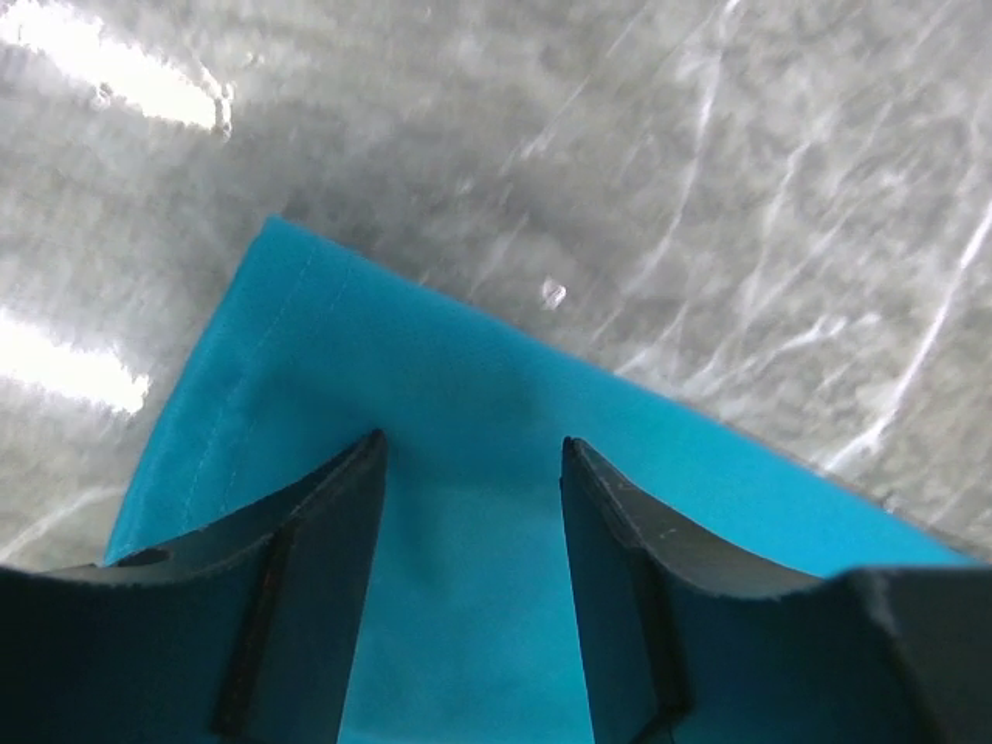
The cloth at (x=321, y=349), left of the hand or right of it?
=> left
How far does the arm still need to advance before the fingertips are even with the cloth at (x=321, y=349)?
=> 12mm
